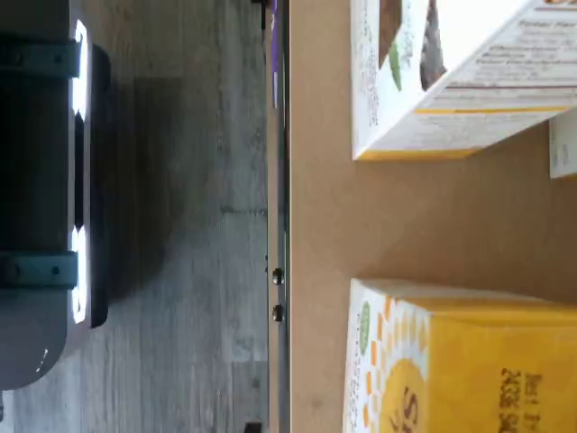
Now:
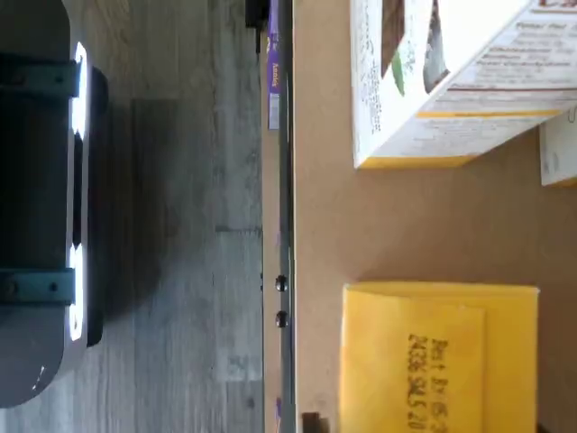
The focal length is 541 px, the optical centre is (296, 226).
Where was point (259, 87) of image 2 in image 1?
[264, 66]
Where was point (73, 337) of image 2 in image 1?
[76, 320]
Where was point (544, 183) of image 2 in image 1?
[552, 176]
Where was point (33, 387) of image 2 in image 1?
[37, 370]
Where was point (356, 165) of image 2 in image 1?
[355, 157]
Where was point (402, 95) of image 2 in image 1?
[399, 89]
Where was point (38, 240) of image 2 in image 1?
[39, 223]
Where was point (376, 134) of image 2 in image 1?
[373, 128]
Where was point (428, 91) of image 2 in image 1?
[425, 88]
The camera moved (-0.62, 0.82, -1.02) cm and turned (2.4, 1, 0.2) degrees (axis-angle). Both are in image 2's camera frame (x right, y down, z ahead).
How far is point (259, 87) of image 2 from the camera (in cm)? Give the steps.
In image 1: (264, 66)
Lens distortion: small
Corrected for the turn = (264, 66) rotated by (-2.4, -1, -0.2) degrees = (254, 90)
Disparity in x = 254 - 259 = -5 px, too small to triangulate
Depth by eye ~ 100.6 cm
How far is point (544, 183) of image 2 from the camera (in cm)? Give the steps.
In image 1: (552, 176)
Lens distortion: small
Corrected for the turn = (552, 176) rotated by (-2.4, -1, -0.2) degrees = (540, 198)
Disparity in y = 198 - 183 = 15 px
Pixels from centre = 198 - 226 = -28 px
Depth = (focal length * move down - pixels from centre * move ahead) / disparity = (541 * 0.82 - (-28) * (-1.02)) / 15 = (443.62 - 28.56) / 15 = 415.06 / 15 = 27.7 cm
